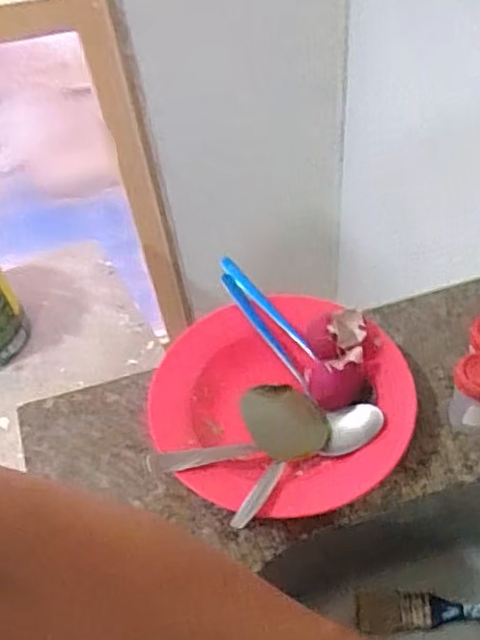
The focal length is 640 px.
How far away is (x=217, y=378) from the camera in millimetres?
559

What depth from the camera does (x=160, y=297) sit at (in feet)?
5.033

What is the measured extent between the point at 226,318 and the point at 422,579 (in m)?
0.343

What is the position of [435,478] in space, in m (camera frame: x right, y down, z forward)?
(0.162, 0.131, 0.504)

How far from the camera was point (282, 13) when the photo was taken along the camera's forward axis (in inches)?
44.13

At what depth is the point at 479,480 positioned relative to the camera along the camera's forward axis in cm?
50.0

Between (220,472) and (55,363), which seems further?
(55,363)

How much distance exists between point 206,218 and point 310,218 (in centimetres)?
22.1

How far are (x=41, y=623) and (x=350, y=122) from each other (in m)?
1.163

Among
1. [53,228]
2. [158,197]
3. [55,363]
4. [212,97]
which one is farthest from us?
[53,228]

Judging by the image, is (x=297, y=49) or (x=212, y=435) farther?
(x=297, y=49)

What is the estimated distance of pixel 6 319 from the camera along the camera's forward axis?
0.967 meters

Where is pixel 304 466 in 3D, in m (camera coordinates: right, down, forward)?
(0.052, 0.120, 0.507)

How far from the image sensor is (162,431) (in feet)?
1.844

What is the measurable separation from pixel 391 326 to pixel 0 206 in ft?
5.408

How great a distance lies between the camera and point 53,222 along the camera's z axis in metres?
2.020

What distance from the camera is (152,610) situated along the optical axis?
29.9 cm

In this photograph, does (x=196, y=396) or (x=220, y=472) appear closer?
(x=220, y=472)

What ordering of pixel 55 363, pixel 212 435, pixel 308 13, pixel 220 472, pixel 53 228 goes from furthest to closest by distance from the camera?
1. pixel 53 228
2. pixel 308 13
3. pixel 55 363
4. pixel 212 435
5. pixel 220 472

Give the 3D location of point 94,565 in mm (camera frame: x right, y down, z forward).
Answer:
(-66, 112, 289)

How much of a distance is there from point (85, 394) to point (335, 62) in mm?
860

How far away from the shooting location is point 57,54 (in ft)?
6.707

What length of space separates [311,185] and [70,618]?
47.66 inches
